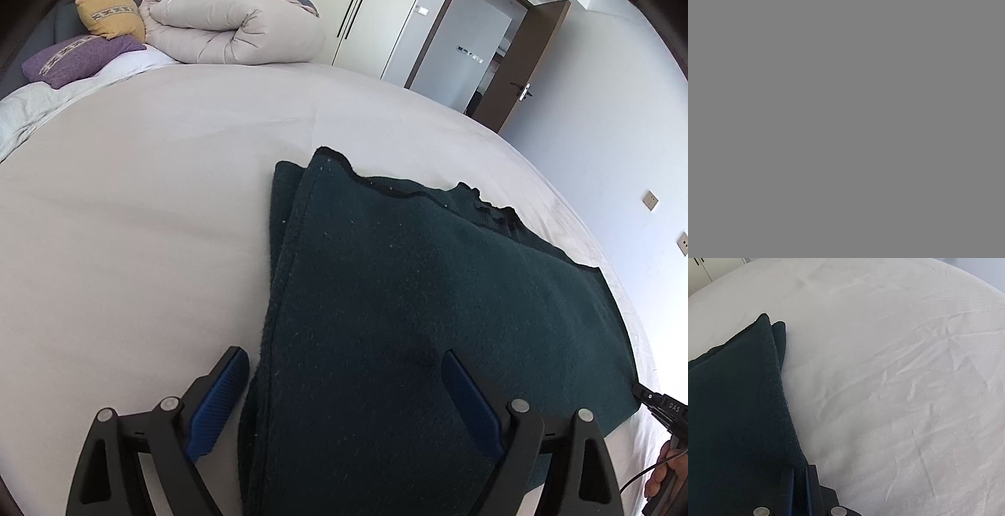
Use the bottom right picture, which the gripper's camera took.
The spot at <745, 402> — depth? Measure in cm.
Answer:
14.4 centimeters
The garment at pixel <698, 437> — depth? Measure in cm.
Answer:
12.8 centimeters
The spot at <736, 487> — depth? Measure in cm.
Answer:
10.8 centimeters
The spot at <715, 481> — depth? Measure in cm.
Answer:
11.0 centimeters
